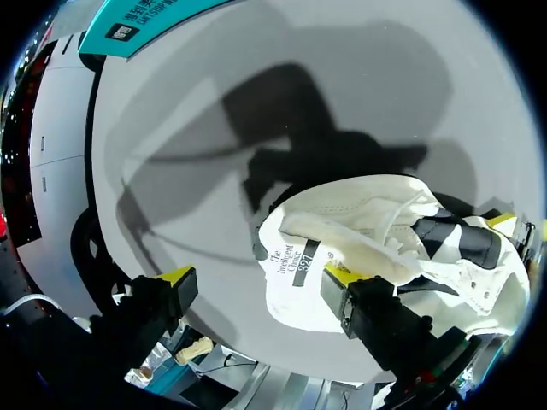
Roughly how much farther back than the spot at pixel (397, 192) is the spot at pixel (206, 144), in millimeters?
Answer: Measured from the camera, the spot at pixel (206, 144) sits behind the spot at pixel (397, 192) by 69 millimeters.
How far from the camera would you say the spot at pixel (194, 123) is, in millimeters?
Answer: The spot at pixel (194, 123) appears at a camera distance of 181 millimeters.
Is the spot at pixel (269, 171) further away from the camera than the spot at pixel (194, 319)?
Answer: Nope
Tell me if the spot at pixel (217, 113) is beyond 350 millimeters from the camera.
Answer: Nope
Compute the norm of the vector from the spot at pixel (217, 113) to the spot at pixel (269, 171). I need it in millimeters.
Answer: The straight-line distance between the spot at pixel (217, 113) and the spot at pixel (269, 171) is 85 millimeters.
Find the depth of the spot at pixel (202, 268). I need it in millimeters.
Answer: The scene depth at the spot at pixel (202, 268) is 240 millimeters.
